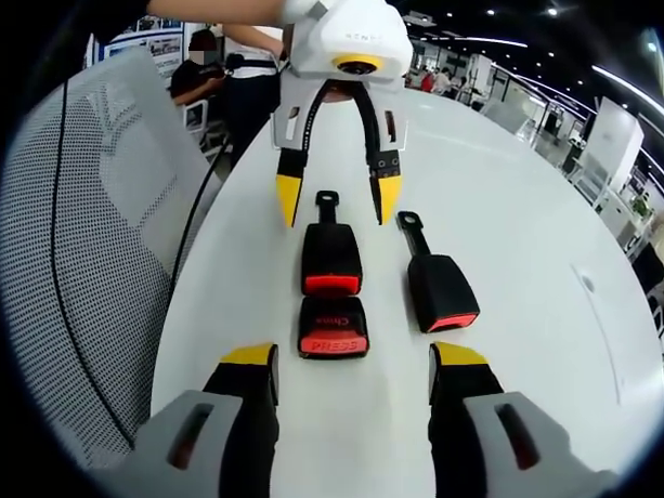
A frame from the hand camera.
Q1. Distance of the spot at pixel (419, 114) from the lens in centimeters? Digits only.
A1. 66.8

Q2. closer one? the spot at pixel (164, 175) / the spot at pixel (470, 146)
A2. spot at pixel (164, 175)

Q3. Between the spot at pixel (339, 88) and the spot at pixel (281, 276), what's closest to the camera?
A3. spot at pixel (339, 88)

